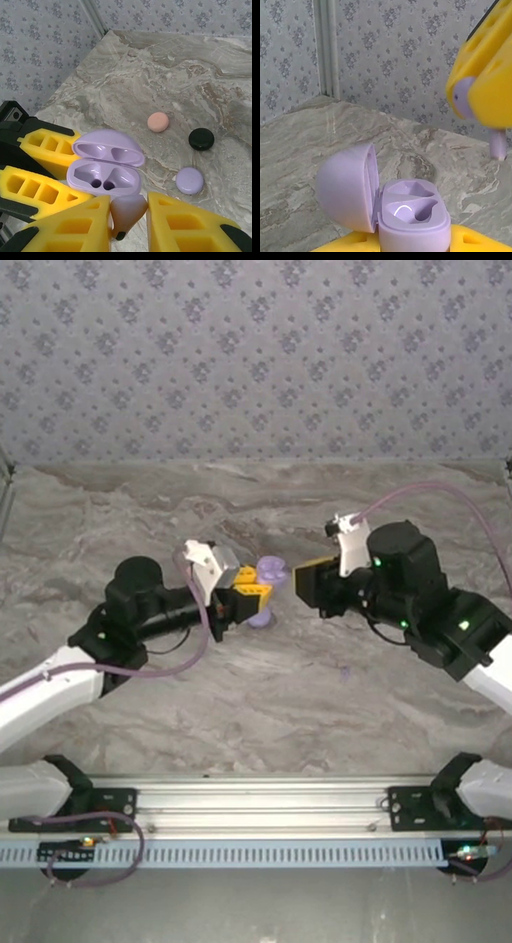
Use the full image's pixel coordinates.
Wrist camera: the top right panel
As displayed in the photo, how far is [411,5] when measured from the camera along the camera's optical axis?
69.3 cm

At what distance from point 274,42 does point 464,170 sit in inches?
20.67

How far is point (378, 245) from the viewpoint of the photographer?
72 mm

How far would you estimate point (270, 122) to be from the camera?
0.69 meters

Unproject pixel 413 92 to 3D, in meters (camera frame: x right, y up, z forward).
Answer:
(0.079, 0.093, 0.793)

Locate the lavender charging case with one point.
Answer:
[414,241]

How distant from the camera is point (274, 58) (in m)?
0.70

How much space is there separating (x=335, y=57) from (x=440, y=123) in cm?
36.5

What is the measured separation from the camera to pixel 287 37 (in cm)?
71.9

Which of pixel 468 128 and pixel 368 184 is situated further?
pixel 468 128

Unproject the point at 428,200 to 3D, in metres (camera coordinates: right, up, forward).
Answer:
(0.012, -0.021, 0.078)

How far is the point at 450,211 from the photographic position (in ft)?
1.52

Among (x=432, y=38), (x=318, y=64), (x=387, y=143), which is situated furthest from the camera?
(x=318, y=64)

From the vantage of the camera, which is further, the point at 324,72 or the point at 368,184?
the point at 324,72

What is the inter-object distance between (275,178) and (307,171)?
5.6 cm

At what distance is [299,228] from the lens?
1.390 ft

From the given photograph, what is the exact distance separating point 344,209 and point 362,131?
1.994 feet

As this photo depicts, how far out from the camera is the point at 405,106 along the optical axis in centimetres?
82.4
